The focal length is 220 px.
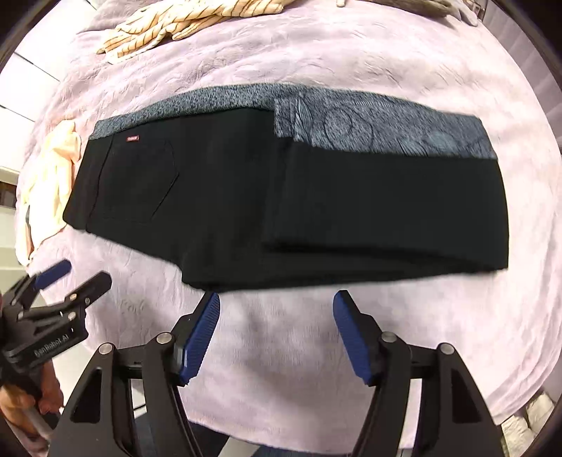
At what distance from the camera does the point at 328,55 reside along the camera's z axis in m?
0.22

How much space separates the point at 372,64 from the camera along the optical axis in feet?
0.70

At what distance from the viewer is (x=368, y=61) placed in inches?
8.41

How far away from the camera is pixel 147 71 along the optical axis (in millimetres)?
290
